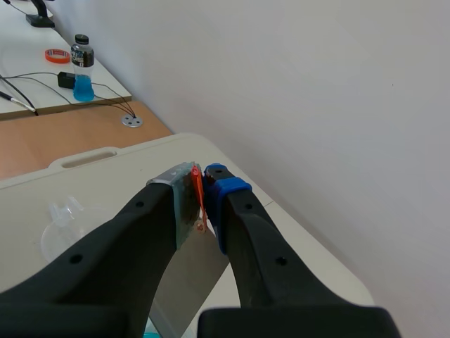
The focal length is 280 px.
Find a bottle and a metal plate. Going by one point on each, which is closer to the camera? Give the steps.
Bottle: at (81, 52), depth ≈ 87.4 cm
Metal plate: at (130, 121), depth ≈ 100.5 cm
Compare the depths: 87.4 < 100.5
Closer to the camera: bottle
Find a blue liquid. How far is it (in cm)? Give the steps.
Location: (83, 91)
Edges: (83, 75), (83, 101)
Size in pixels = 101 - 75 = 26 px
Actual size ≈ 9.1 cm
Distance from the camera = focal length · actual size / size in pixels = 280 · 9.1 / 26 = 98.0 cm
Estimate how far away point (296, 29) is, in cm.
58.9
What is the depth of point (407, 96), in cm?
49.0
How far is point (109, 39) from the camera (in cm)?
112.3
